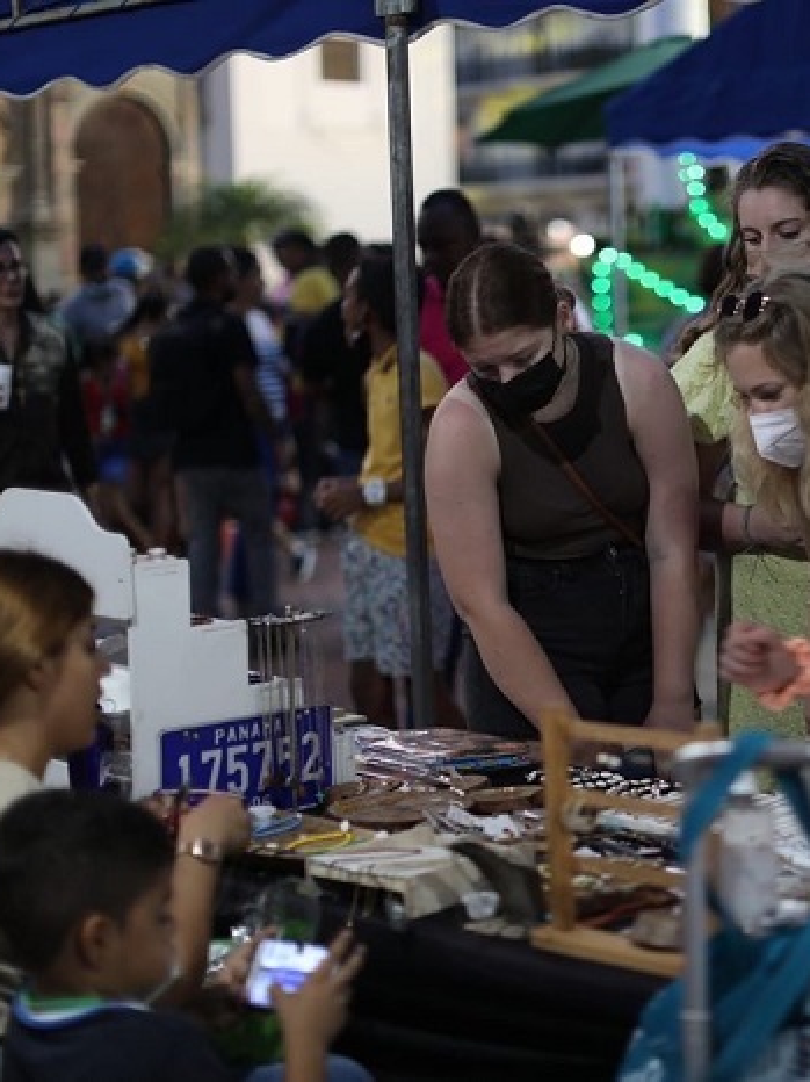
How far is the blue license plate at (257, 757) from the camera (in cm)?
351.6
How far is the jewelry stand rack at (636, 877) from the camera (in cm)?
280.7
